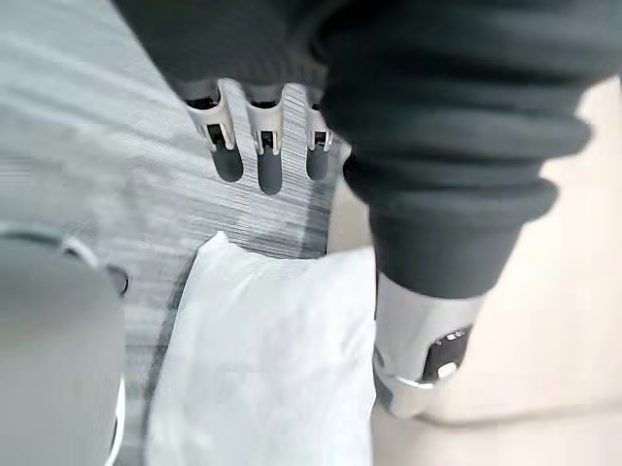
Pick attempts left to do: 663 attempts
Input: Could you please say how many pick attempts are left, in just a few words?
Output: 663 attempts
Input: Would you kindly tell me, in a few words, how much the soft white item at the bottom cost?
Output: I can't tell its price.
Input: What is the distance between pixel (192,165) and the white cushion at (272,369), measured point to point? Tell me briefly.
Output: Just about 16 in.
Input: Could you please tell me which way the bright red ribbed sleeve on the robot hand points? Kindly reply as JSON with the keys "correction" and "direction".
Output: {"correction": "The ribbed sleeve is black or dark grey, not bright red.", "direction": "downward in the photo"}
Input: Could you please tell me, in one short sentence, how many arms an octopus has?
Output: An octopus has eight arms.
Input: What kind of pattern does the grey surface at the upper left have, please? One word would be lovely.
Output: Streaked
